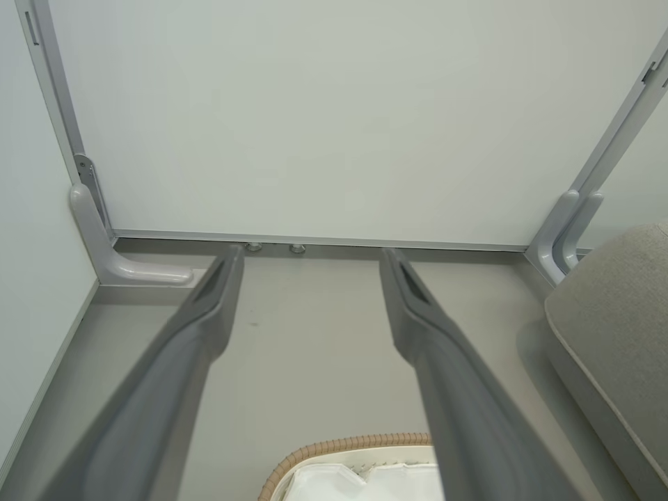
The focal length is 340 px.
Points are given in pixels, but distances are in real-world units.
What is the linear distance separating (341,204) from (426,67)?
272 millimetres

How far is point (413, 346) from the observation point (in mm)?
81

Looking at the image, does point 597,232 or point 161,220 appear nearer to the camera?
point 161,220

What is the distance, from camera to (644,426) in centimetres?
45.2

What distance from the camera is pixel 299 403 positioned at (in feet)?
1.737

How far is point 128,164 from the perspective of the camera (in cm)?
54.2

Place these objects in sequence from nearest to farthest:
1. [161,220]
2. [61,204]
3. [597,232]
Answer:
[61,204], [161,220], [597,232]

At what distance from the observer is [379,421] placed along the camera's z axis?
0.533 m

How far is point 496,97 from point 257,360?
0.599 meters

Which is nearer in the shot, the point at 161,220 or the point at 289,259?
the point at 161,220

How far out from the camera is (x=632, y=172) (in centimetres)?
74.4

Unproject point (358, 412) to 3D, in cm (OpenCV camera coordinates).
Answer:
(3.7, 25.0, 53.6)

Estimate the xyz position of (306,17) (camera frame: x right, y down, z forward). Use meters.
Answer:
(-0.036, -0.323, 0.451)

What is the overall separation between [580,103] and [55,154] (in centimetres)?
83.4

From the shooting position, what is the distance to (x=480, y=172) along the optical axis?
679 millimetres

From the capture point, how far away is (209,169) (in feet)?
1.888

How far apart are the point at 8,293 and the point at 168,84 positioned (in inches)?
13.62

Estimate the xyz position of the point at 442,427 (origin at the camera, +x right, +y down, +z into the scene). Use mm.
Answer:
(20, 33, 65)

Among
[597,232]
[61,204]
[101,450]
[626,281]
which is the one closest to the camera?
[101,450]

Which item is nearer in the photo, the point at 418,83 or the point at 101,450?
the point at 101,450

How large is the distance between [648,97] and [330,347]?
0.739m

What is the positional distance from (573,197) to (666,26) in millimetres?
320

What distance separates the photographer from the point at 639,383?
0.460m
